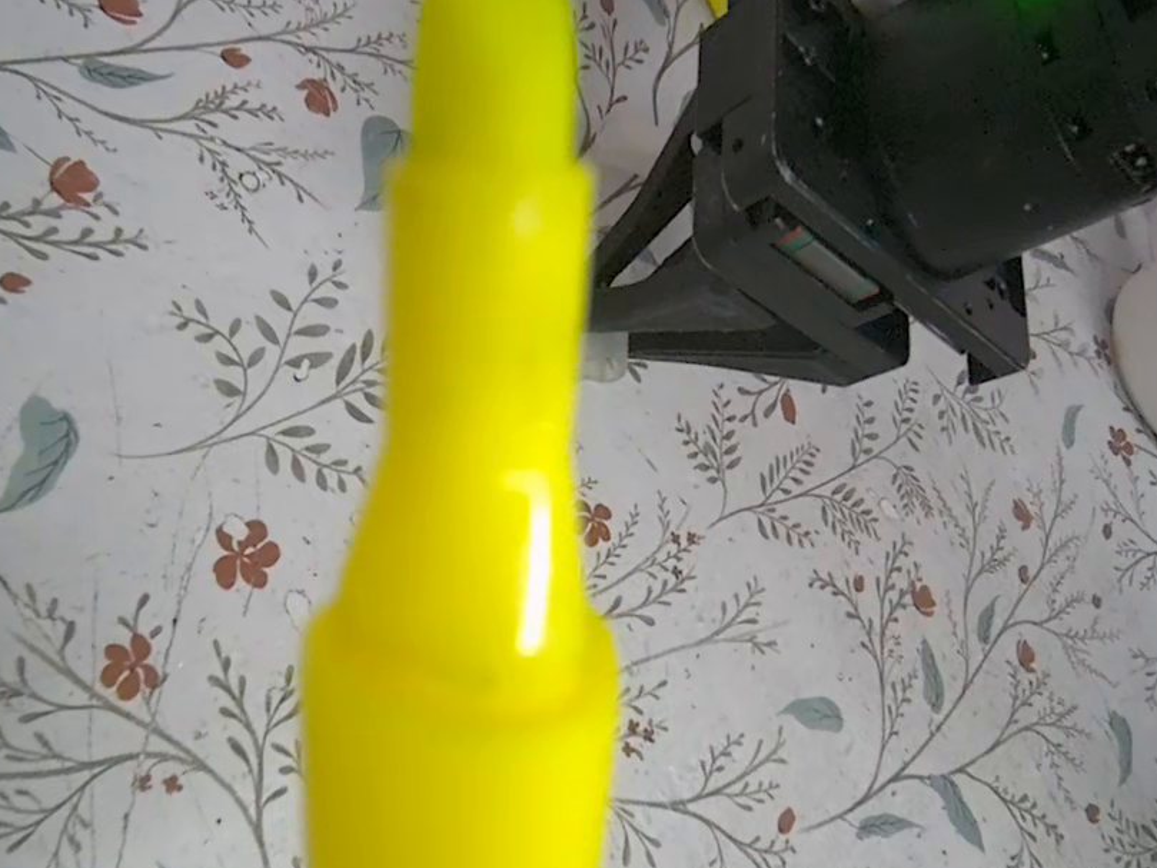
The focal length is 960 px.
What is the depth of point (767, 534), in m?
0.298
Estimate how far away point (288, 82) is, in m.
0.258
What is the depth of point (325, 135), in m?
0.259
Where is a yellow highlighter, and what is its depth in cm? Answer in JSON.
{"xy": [462, 668], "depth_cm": 4.8}
